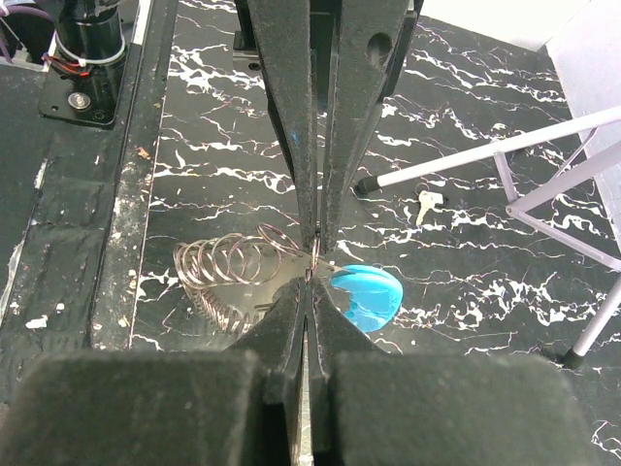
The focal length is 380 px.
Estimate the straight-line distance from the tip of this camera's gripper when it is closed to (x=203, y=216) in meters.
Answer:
0.275

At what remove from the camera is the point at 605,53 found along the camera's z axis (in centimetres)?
66.8

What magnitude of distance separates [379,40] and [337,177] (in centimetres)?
4.7

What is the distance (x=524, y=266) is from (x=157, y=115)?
1.682ft

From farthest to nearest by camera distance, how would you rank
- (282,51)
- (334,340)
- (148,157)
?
(148,157) → (282,51) → (334,340)

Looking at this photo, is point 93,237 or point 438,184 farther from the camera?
point 438,184

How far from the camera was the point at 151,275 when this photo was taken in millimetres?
358

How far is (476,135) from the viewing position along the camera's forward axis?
0.593 metres

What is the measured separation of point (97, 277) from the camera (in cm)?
34.9

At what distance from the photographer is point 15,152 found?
0.358 m

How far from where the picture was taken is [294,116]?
0.131 meters

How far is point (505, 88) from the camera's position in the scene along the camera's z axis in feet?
2.190

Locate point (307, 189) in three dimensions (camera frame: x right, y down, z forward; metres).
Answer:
(-0.001, -0.018, 0.144)

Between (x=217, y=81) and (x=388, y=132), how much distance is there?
0.237 metres

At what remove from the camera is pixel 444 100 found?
1.964ft

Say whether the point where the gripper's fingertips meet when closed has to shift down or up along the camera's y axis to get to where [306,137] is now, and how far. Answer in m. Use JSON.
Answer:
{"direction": "up", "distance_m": 0.055}

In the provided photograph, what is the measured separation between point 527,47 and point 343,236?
67.4cm

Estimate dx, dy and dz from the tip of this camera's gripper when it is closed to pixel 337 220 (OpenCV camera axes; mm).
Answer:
(12, -26, 0)

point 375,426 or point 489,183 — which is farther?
point 489,183

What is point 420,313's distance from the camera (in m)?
0.441

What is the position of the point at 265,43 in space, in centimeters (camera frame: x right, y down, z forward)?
(-1.4, -6.1, 11.8)

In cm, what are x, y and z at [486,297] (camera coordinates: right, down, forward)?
(22.3, 7.7, 48.2)

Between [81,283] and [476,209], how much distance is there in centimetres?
48.8

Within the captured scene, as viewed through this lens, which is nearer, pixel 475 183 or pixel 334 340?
pixel 334 340

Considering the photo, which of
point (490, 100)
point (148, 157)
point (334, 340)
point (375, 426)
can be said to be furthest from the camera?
point (490, 100)

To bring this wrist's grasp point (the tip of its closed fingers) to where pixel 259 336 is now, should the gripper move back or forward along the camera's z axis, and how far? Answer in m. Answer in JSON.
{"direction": "back", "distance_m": 0.062}

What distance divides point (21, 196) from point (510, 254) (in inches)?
22.60
